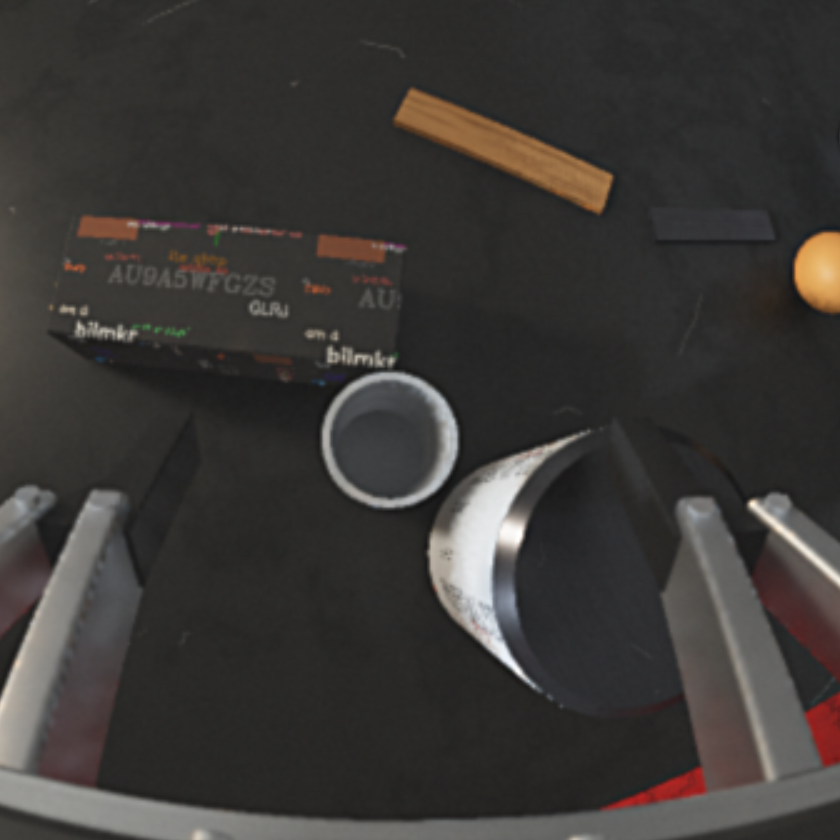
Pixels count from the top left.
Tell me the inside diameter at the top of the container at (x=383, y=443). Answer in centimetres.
about 3.7 centimetres
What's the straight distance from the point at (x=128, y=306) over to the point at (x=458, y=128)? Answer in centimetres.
about 16.3 centimetres
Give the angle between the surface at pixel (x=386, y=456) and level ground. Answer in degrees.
about 0 degrees
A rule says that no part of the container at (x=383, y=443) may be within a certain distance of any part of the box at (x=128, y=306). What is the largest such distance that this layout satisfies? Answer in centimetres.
about 0.4 centimetres
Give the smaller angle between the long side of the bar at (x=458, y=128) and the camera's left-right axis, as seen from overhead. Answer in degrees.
about 22 degrees
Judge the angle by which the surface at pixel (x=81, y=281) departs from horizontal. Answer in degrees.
about 0 degrees
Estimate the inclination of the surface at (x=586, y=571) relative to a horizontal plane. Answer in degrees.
about 0 degrees
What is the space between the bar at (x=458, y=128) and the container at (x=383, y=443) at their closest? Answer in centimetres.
about 11.9 centimetres
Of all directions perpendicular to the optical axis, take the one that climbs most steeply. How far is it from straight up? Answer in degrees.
about 79 degrees
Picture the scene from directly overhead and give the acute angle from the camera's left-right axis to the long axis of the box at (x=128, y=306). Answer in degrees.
about 5 degrees
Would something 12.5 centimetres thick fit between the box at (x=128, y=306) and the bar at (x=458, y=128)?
no
